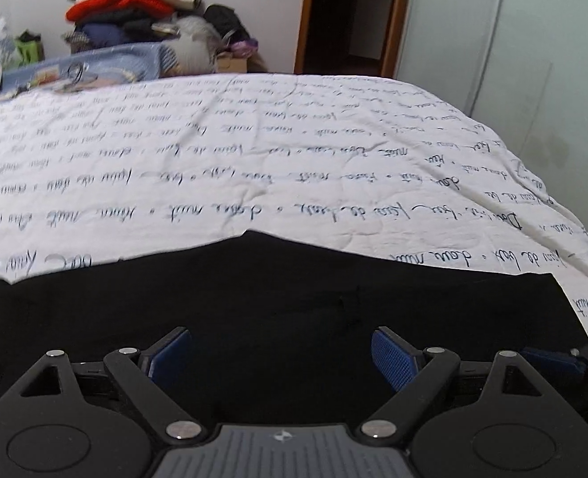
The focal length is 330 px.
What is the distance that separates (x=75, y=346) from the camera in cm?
17.4

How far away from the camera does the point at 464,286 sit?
249 millimetres

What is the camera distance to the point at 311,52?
2941 millimetres

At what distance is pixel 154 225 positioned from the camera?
0.925 ft

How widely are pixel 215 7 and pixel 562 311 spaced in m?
2.749

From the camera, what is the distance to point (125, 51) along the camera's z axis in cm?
104.9

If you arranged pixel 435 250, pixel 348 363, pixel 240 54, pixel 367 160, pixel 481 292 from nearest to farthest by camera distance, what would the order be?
pixel 348 363
pixel 481 292
pixel 435 250
pixel 367 160
pixel 240 54

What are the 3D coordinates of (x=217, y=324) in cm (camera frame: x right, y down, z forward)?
(-4.9, 5.5, 20.6)

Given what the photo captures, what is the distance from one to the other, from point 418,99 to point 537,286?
1.744 feet

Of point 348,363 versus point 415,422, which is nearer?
point 415,422

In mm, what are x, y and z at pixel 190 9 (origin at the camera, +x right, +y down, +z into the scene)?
(-718, -1652, 1886)

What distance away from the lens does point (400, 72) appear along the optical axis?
5.032ft

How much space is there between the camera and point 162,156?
0.379 m

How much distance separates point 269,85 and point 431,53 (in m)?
0.981

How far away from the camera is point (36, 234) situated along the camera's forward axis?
0.835 ft

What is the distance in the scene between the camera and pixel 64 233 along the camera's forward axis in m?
0.260

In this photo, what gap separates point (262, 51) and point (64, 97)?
88.46 inches

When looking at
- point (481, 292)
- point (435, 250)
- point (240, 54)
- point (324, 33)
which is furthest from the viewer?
point (324, 33)

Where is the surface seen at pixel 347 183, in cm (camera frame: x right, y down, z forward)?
(5.9, -6.2, 36.8)

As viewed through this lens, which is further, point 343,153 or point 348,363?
point 343,153

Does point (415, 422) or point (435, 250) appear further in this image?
point (435, 250)

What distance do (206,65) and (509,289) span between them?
227.1cm

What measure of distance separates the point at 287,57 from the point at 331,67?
29.72 inches
